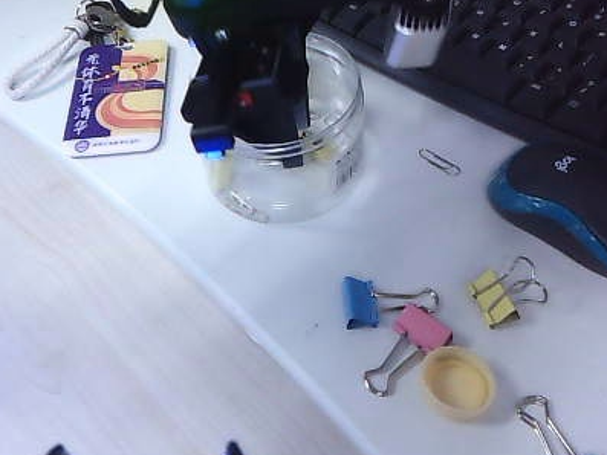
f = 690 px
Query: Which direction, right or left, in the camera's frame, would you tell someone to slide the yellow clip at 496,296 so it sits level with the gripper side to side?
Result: left
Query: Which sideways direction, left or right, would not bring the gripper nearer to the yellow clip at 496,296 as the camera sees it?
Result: left
